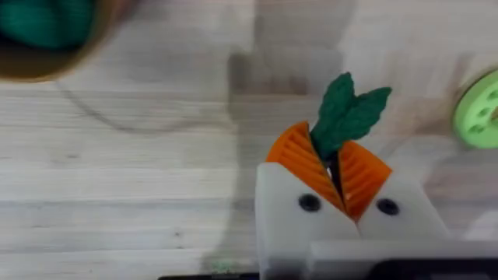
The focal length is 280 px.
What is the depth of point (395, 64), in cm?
28.5
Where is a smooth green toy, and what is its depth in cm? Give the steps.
Pixel: (475, 117)
Edges: (475, 83), (475, 146)
Span in pixels = 146 - 83 = 63 px
Physical span ≈ 6.8 cm
Distance = focal length * physical span / span in pixels = 280 * 6.8 / 63 = 30.2 cm
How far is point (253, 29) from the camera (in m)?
0.262
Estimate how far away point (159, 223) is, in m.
0.351
